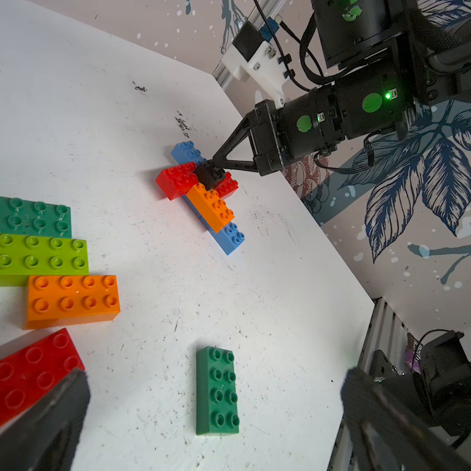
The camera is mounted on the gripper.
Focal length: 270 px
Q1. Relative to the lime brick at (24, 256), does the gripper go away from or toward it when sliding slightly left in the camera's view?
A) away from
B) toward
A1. B

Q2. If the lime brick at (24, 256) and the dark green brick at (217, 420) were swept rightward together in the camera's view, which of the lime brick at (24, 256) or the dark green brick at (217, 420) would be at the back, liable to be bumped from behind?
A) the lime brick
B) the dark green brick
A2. A

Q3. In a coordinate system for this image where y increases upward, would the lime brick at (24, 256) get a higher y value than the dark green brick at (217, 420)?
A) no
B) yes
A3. B

